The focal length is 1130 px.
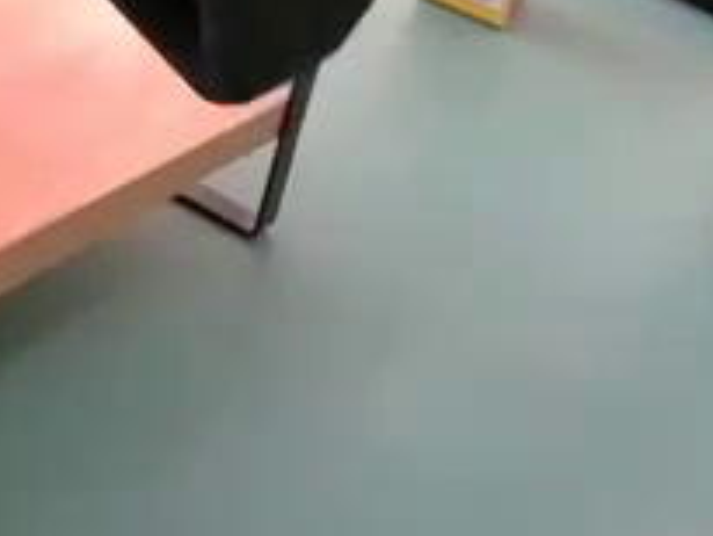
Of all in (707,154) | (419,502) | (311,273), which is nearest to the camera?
(419,502)

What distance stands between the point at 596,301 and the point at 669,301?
1.21 inches

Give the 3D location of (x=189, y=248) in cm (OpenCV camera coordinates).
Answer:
(-4.7, -0.5, 32.0)

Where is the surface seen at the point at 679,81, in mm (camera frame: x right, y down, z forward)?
(155, -88, 551)

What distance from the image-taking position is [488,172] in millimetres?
413

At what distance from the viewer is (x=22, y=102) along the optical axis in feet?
0.87

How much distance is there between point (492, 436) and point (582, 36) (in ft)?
1.05

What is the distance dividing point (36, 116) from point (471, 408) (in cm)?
13.0

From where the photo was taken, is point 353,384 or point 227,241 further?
point 227,241

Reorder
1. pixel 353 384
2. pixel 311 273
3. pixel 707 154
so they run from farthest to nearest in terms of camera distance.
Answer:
1. pixel 707 154
2. pixel 311 273
3. pixel 353 384

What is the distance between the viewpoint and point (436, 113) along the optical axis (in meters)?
0.44

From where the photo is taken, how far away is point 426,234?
364mm

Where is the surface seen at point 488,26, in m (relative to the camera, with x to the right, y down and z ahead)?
(0.061, -0.109, 0.533)

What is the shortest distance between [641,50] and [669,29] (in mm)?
53

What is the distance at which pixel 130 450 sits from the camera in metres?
0.25

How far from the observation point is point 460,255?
36.0 centimetres

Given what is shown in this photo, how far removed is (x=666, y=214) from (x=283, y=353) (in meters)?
0.20

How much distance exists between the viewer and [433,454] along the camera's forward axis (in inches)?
10.94

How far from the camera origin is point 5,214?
231 mm

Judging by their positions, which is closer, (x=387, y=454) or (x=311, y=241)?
(x=387, y=454)

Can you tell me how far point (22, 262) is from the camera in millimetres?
230

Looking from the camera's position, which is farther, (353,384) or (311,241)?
(311,241)
